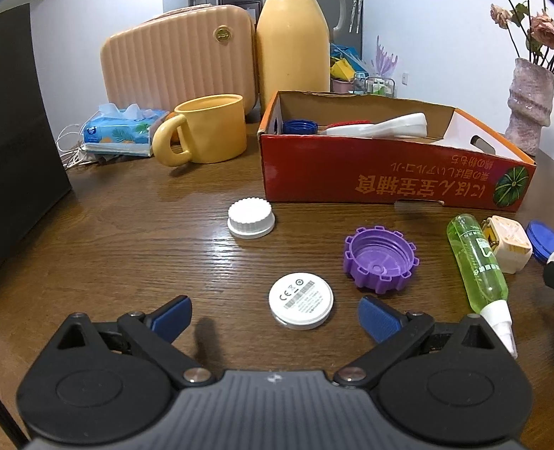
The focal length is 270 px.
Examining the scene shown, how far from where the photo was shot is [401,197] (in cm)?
24.4

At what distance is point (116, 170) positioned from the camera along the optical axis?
36.0 cm

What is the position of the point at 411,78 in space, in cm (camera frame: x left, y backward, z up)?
(-90.9, -143.7, 99.8)

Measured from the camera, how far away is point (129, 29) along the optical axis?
337 mm

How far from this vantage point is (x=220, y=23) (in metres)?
0.35

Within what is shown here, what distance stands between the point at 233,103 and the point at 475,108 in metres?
1.16

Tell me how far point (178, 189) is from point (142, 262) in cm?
11.5

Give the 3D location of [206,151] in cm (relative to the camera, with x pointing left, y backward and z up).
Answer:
(9.2, -33.0, 9.7)

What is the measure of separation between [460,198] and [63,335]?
12.99 inches

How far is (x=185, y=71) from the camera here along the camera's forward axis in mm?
401

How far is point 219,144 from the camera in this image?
1.076 feet

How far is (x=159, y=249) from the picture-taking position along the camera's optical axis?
0.21 metres

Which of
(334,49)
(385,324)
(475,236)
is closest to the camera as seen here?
(385,324)

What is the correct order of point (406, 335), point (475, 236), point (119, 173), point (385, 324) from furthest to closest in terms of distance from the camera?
point (119, 173)
point (475, 236)
point (385, 324)
point (406, 335)

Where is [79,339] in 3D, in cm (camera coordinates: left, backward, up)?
(7.4, -7.2, -4.2)

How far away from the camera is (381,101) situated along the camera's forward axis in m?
0.39

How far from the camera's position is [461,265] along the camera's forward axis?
0.17 metres

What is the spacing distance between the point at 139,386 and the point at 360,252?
171 mm

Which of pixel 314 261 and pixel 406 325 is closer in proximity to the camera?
pixel 406 325

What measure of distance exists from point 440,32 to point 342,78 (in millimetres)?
1422

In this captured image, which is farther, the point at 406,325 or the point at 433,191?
the point at 433,191

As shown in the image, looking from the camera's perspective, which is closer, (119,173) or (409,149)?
(409,149)

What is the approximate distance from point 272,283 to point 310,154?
113 millimetres
